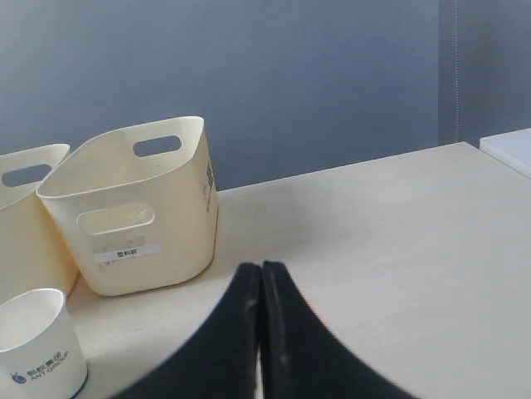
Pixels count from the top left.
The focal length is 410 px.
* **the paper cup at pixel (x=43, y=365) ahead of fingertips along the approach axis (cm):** 15.5
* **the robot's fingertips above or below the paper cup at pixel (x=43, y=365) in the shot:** above
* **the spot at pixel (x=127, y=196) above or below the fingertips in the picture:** above
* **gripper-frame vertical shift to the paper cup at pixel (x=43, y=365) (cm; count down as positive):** 17.7
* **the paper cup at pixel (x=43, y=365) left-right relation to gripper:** left
